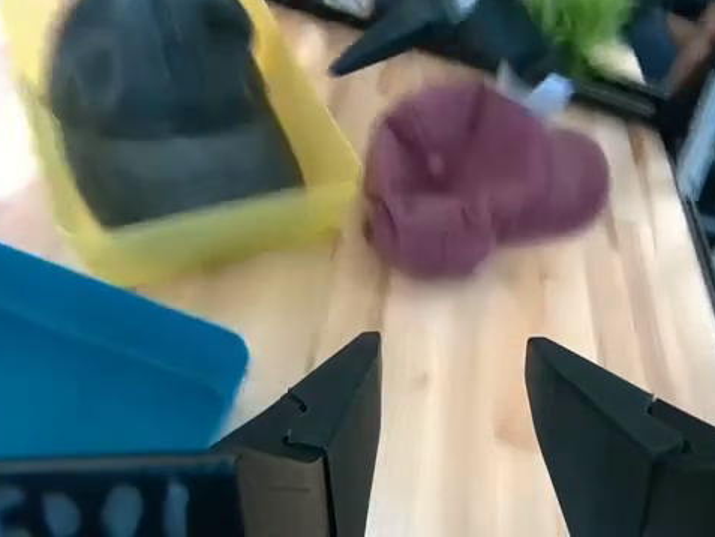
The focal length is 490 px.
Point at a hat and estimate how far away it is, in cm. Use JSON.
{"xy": [483, 179], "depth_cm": 43.4}
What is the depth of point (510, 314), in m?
0.397
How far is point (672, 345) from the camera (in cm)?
43.1
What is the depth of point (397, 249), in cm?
36.3
